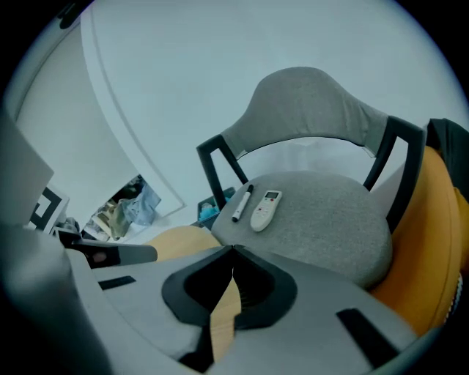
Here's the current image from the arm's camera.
**Question:** How much distance separates the camera from the black marker? Answer in centimetres. Tell me briefly.
**Answer:** From where the picture was taken, the black marker is about 30.4 centimetres away.

**Question:** What's the depth to the white remote? Answer in centimetres. Tell me briefly.
**Answer:** From the viewpoint of this photo, the white remote is 25.0 centimetres away.

**Question:** To pick up the white remote, how wide is it across? Answer in centimetres. Tell me briefly.
**Answer:** The white remote has a width of 4.4 centimetres.

